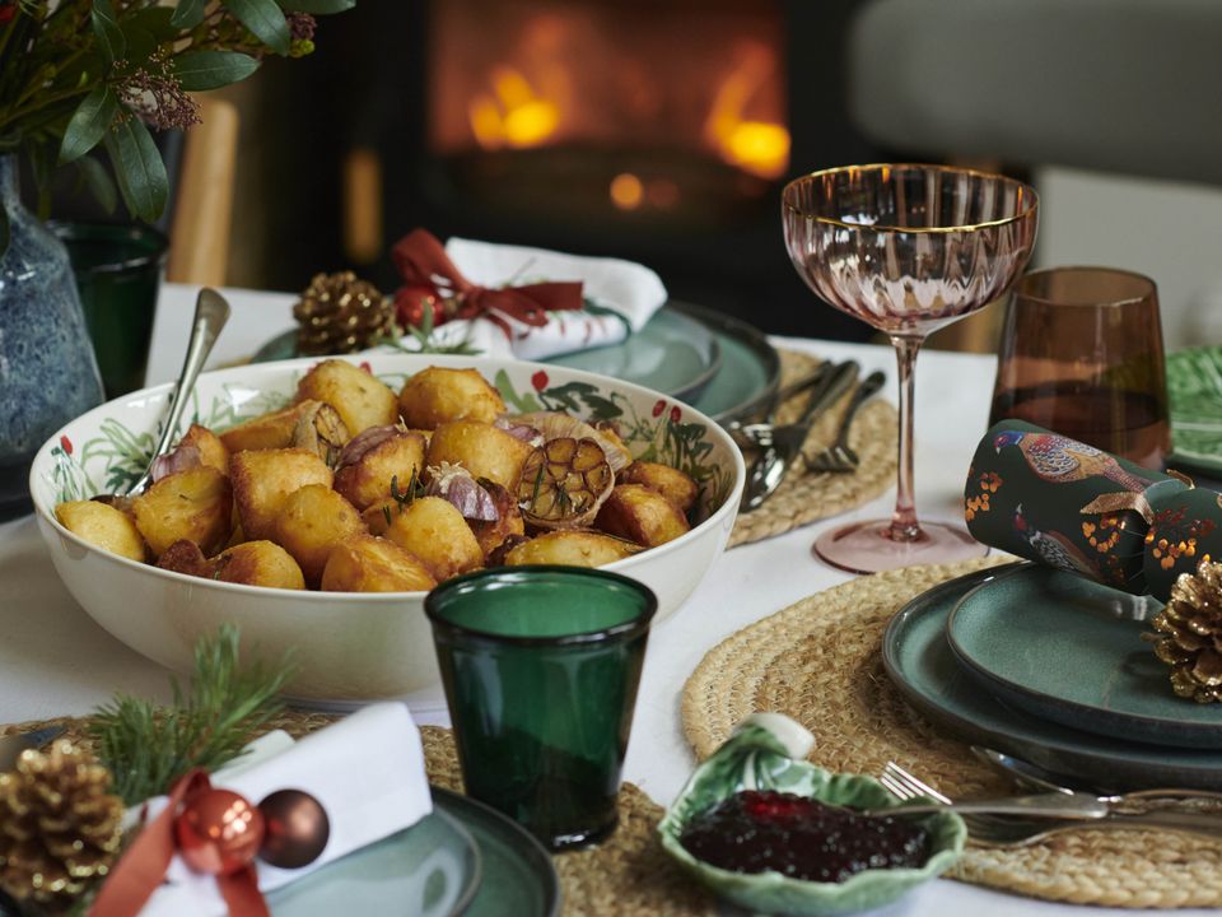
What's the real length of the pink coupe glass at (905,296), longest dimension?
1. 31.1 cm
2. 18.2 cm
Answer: 2.
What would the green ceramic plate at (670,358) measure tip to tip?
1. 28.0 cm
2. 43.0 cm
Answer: 1.
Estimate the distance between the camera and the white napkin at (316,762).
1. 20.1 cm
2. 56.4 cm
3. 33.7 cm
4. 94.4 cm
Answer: 4.
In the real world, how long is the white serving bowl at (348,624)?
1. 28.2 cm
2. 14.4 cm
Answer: 1.
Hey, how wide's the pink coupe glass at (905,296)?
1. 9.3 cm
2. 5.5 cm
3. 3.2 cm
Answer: 1.
